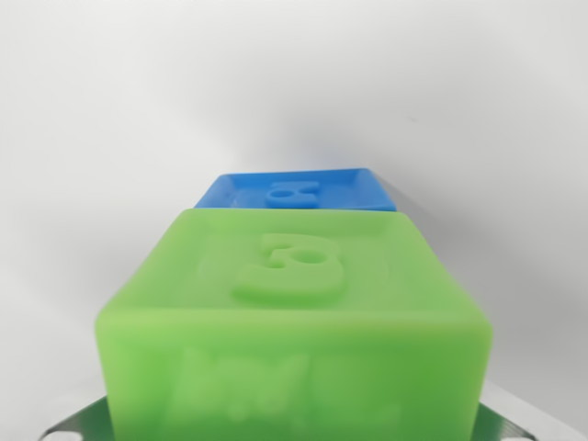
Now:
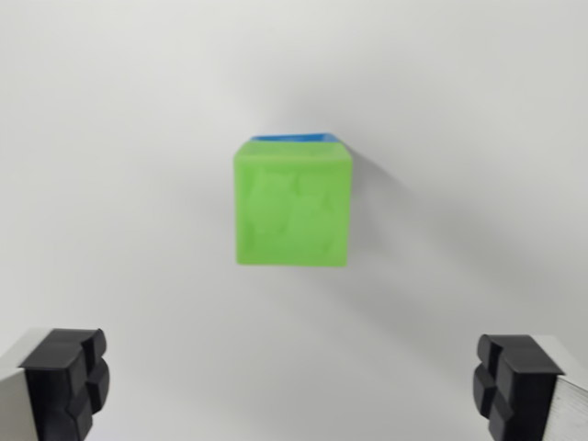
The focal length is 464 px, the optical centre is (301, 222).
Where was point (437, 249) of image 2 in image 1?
[554, 370]
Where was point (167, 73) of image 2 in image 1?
[53, 55]
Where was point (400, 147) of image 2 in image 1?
[498, 194]
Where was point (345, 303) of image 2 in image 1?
out of view
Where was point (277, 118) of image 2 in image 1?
[266, 141]
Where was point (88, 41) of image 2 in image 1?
out of view
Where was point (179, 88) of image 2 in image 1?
[78, 85]
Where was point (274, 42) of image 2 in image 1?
out of view
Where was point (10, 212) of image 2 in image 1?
out of view
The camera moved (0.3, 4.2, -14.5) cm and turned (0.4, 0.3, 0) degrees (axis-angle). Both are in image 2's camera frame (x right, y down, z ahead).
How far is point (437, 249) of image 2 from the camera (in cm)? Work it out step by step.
In image 1: (554, 370)
Lens distortion: small
Corrected for the turn = (554, 370) rotated by (-0.4, -0.3, 0) degrees = (551, 373)
Shift in y = 373 - 249 = 124 px
Pixels from centre = 373 - 222 = 151 px
Depth = (focal length × move down - pixels from centre × move ahead) / shift = (464 × 4.2 - 151 × (-14.5)) / 124 = (1948.8 - (-2189.5)) / 124 = 4138.3 / 124 = 33.4 cm
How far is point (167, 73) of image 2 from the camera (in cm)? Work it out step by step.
In image 1: (53, 55)
Lens distortion: small
Corrected for the turn = (53, 55) rotated by (-0.4, -0.3, 0) degrees = (50, 58)
Shift in x = 50 - 167 = -117 px
Pixels from centre = 50 - 301 = -251 px
Depth = (focal length × move right - pixels from centre × move ahead) / shift = (464 × 0.3 - (-251) × (-14.5)) / (-117) = (139.2 - 3639.5) / (-117) = -3500.3 / (-117) = 29.9 cm
